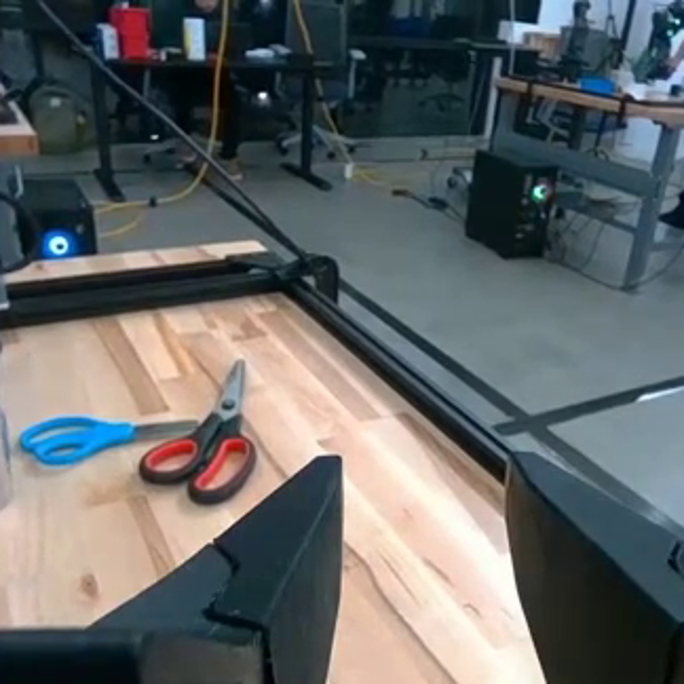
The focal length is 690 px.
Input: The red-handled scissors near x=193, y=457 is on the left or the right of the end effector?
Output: left
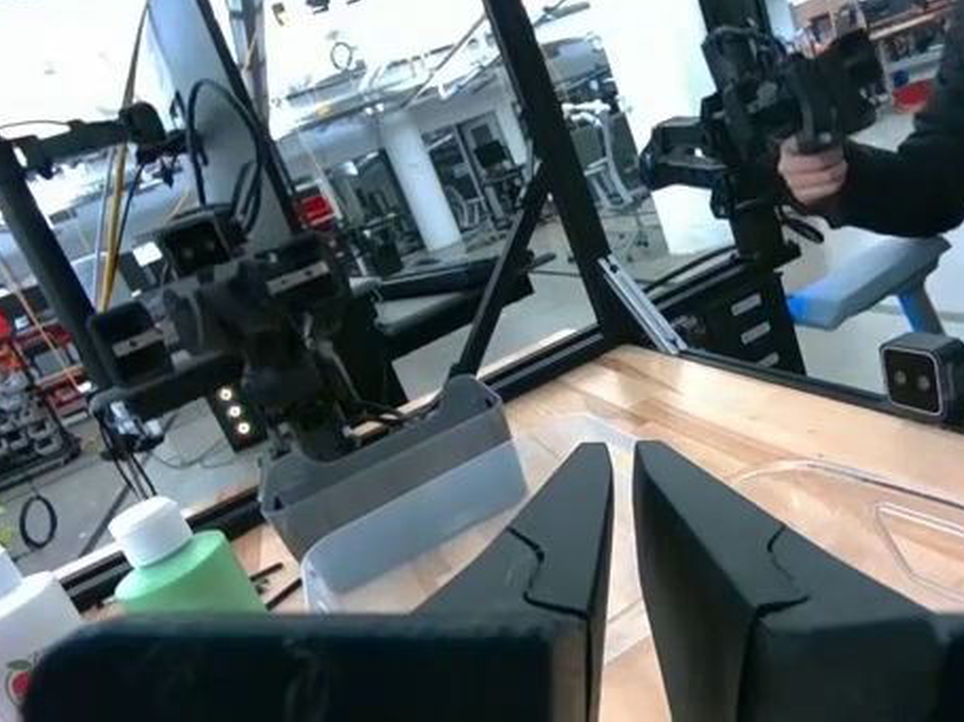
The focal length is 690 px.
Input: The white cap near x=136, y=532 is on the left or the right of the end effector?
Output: left
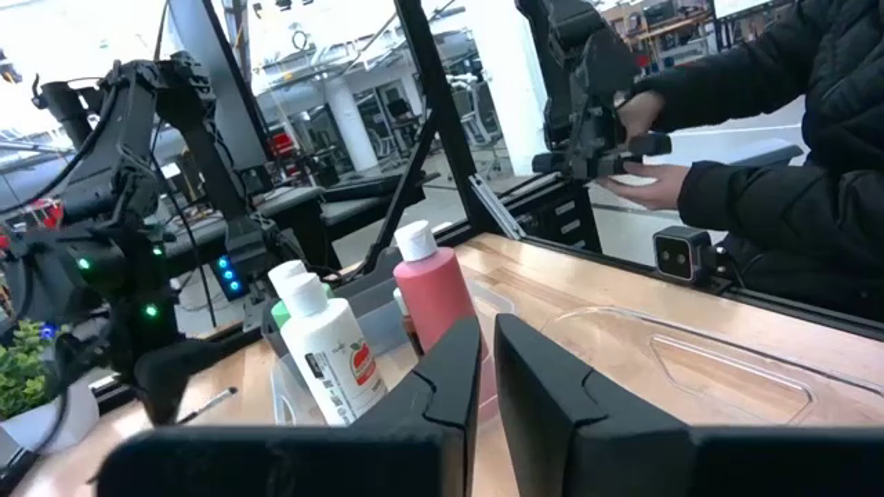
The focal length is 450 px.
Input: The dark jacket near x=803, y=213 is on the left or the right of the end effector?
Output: right
